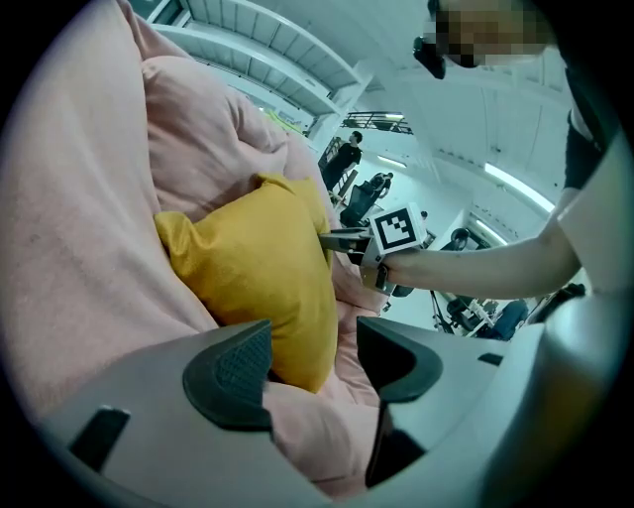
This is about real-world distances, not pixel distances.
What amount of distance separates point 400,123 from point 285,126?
4587mm

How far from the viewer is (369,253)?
0.23 m

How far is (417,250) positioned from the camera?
0.691 feet

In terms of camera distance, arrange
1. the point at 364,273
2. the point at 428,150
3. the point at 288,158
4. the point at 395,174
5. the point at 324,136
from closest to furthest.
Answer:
the point at 364,273
the point at 288,158
the point at 324,136
the point at 428,150
the point at 395,174

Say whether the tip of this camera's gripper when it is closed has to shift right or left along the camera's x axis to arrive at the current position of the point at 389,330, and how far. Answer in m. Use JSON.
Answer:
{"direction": "right", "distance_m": 0.030}

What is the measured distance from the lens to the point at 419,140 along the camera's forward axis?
2232 mm

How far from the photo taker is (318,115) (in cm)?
141.0

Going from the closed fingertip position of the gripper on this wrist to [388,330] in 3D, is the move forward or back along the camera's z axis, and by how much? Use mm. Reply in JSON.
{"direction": "back", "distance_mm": 44}

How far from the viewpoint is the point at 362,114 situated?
4.30 meters

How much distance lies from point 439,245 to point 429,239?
30.5 cm

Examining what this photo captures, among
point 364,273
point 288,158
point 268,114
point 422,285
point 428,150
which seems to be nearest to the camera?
point 422,285

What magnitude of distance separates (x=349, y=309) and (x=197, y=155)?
60.3cm

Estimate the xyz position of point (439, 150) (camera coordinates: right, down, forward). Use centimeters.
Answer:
(274.5, -217.9, 233.0)

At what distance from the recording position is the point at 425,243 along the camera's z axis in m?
3.47

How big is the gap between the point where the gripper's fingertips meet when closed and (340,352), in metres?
0.43

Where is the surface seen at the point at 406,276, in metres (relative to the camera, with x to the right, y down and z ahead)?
(0.155, 0.045, 0.225)

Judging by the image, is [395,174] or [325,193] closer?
[325,193]

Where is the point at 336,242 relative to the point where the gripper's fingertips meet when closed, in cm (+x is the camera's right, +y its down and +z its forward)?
(3.3, -6.6, 16.3)

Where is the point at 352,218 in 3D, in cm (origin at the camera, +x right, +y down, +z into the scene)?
(62.1, -50.5, 237.0)

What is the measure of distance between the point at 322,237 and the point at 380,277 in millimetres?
133

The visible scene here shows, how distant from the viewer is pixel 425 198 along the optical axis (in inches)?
139.60

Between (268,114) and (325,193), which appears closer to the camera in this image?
(325,193)

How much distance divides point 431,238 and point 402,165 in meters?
2.35

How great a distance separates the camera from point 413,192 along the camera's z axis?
379.7cm

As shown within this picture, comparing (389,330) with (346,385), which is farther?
(346,385)

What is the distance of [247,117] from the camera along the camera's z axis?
155mm

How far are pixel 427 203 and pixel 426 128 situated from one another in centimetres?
212.1
